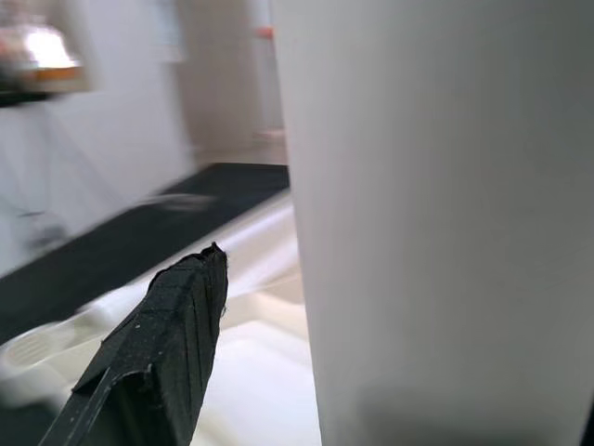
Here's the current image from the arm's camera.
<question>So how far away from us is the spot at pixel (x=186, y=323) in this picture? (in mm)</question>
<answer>72 millimetres</answer>
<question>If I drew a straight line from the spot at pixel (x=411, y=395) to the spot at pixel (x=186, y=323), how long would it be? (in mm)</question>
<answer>43 millimetres</answer>
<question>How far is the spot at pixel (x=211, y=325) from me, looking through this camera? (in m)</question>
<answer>0.086 metres</answer>
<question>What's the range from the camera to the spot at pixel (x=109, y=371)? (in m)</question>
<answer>0.061 metres</answer>
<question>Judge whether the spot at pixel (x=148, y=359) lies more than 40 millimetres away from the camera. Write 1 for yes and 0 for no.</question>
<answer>1</answer>
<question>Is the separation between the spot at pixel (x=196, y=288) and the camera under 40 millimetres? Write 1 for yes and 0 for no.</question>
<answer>0</answer>
